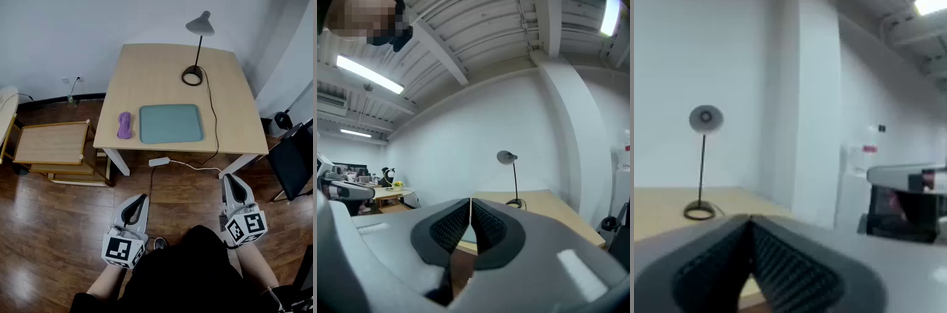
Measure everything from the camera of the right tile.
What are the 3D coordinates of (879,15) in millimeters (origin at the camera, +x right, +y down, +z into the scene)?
(1366, -1874, 2538)

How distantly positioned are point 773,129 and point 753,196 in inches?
19.01

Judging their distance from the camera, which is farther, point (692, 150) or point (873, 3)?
point (873, 3)

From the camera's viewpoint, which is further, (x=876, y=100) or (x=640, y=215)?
(x=876, y=100)

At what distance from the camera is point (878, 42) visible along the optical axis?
2502mm

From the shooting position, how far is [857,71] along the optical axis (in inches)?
87.88

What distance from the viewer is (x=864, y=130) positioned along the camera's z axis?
2390 millimetres

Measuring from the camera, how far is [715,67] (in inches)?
44.52

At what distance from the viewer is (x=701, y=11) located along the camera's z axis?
1.001 meters

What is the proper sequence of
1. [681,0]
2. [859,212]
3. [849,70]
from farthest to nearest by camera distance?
[849,70] → [859,212] → [681,0]

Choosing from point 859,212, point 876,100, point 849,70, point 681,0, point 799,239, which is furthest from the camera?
point 876,100

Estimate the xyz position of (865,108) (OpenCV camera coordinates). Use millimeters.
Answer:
(876, -519, 2385)

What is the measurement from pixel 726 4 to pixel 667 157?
1.071m

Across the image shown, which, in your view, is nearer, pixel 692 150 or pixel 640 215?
pixel 640 215

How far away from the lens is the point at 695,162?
113.5 cm

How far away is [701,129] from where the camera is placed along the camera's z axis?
0.759 meters

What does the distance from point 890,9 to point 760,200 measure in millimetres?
2909

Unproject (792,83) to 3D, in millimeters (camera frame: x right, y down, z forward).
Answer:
(28, -499, 1403)

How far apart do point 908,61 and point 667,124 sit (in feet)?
12.521

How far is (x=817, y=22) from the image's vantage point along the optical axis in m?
1.452

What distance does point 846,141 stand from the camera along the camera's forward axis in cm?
216.8

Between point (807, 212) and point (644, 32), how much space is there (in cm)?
153.6

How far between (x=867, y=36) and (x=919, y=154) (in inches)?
98.04
